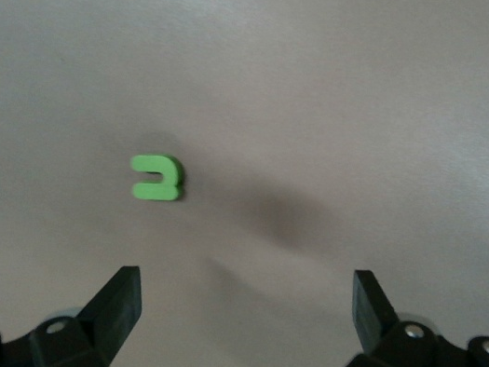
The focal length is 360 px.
- Which way must you shift to be aligned with the green letter at (172, 174): left or right? Format: JSON
- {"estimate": "left"}
- How much approach distance remains between the fingertips and the green letter at (172, 174)? Give it in cm. Format: JSON
- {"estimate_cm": 2.2}
